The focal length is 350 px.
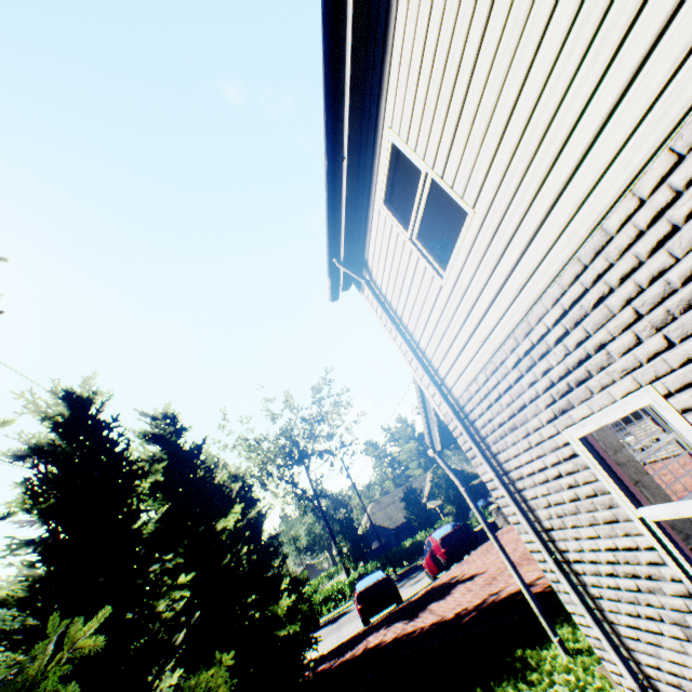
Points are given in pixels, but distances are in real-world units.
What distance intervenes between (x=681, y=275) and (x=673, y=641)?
10.5ft

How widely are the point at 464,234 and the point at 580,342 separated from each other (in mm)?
1441

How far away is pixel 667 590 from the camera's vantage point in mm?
2789

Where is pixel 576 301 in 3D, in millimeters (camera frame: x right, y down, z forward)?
(1719, -334, 2576)

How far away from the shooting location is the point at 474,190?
3094 mm

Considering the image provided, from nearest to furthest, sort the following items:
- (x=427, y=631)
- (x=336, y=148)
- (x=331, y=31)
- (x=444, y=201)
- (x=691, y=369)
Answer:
(x=691, y=369)
(x=331, y=31)
(x=336, y=148)
(x=444, y=201)
(x=427, y=631)

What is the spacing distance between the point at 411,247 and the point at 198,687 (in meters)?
8.62

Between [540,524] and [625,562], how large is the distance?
3.34ft

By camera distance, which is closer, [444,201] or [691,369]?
[691,369]

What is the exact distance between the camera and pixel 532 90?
2.30 meters

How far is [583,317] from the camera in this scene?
258 centimetres

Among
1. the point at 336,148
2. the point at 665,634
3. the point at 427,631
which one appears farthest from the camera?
the point at 427,631

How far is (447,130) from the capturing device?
10.2ft

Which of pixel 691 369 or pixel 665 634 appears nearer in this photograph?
pixel 691 369

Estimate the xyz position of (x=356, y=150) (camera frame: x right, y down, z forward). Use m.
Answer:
(0.14, -2.66, 4.71)

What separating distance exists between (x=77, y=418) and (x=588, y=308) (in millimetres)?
9471

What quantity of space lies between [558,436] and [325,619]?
35846 millimetres

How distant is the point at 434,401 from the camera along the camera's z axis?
17.8ft

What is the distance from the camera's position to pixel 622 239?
2.14 m

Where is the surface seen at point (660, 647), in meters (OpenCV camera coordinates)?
(2.80, 2.68, 3.08)

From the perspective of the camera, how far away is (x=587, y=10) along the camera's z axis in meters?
1.88

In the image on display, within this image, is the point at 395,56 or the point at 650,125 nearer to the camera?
the point at 650,125

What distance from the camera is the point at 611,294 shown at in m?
2.33
